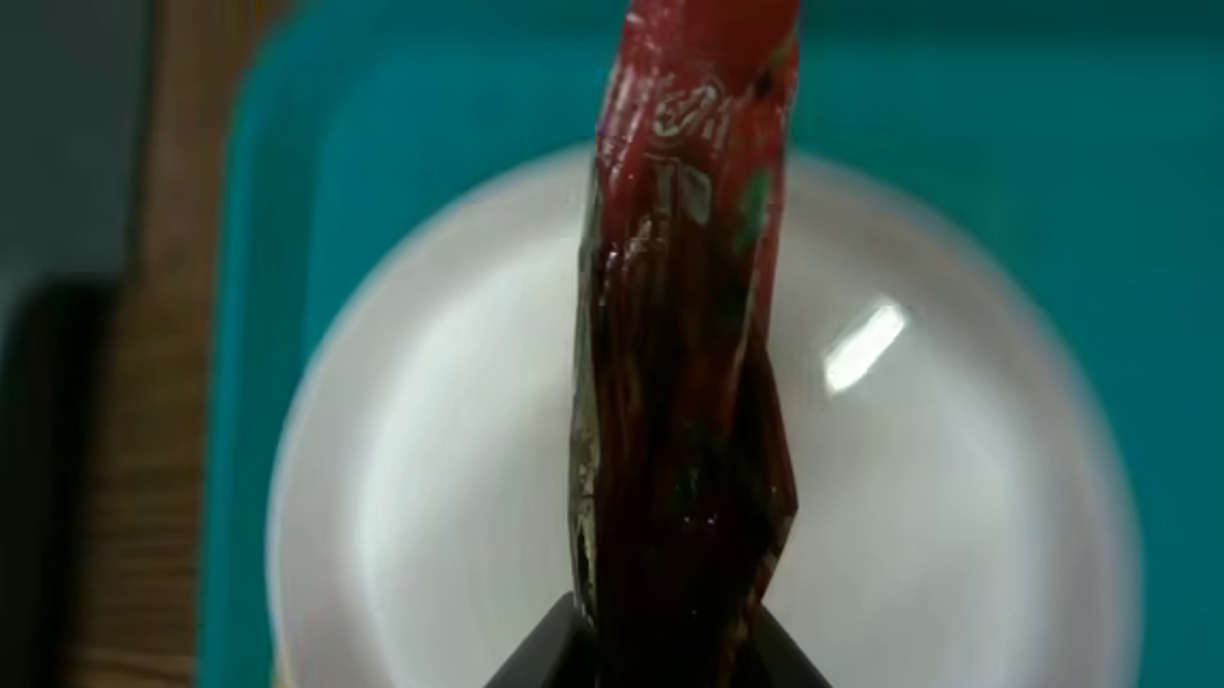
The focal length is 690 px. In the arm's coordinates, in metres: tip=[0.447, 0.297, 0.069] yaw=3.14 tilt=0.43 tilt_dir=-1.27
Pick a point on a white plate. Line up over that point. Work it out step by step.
White plate: pixel (942, 595)
Where the gripper would land: (655, 632)
Gap right in the image ≈ 0.054 m
Gap up in the image ≈ -0.013 m (measured parallel to the ground, though from here the point appears above the landing spot)
Image right, in the arm's axes = (cos(yaw), sin(yaw)) = (cos(3.14), sin(3.14)) = (-1.000, 0.002)
Image up, in the arm's axes = (-sin(yaw), cos(yaw)) = (-0.002, -1.000)
Move = gap right × image right + gap up × image up = 0.054 × (-1.000, 0.002) + (-0.013) × (-0.002, -1.000) = (-0.054, 0.013) m
New position = tip + move = (0.447, 0.297) + (-0.054, 0.013) = (0.393, 0.310) m
Distance to move = √((-0.054)² + 0.013²) = 0.056 m
Lined up already (within 0.02 m)? 0.056 ≥ 0.02, so no
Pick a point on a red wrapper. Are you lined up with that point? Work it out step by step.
Red wrapper: pixel (685, 364)
Where the gripper would land: (655, 632)
Gap right in the image ≈ 0.006 m
Gap up in the image ≈ 0.037 m
Image right, in the arm's axes = (cos(yaw), sin(yaw)) = (cos(3.14), sin(3.14)) = (-1.000, 0.002)
Image up, in the arm's axes = (-sin(yaw), cos(yaw)) = (-0.002, -1.000)
Move = gap right × image right + gap up × image up = 0.006 × (-1.000, 0.002) + 0.037 × (-0.002, -1.000) = (-0.006, -0.037) m
New position = tip + move = (0.447, 0.297) + (-0.006, -0.037) = (0.441, 0.260) m
Distance to move = √((-0.006)² + (-0.037)²) = 0.037 m
Lined up (within 0.02 m)? 0.037 ≥ 0.02, so no
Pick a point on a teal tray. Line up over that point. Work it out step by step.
Teal tray: pixel (1195, 147)
Where the gripper would land: (655, 632)
Gap right in the image ≈ 0.108 m
Gap up in the image ≈ 0.084 m
Image right, in the arm's axes = (cos(yaw), sin(yaw)) = (cos(3.14), sin(3.14)) = (-1.000, 0.002)
Image up, in the arm's axes = (-sin(yaw), cos(yaw)) = (-0.002, -1.000)
Move = gap right × image right + gap up × image up = 0.108 × (-1.000, 0.002) + 0.084 × (-0.002, -1.000) = (-0.108, -0.084) m
New position = tip + move = (0.447, 0.297) + (-0.108, -0.084) = (0.339, 0.213) m
Distance to move = √((-0.108)² + (-0.084)²) = 0.137 m
Lined up already (within 0.02 m)? 0.137 ≥ 0.02, so no
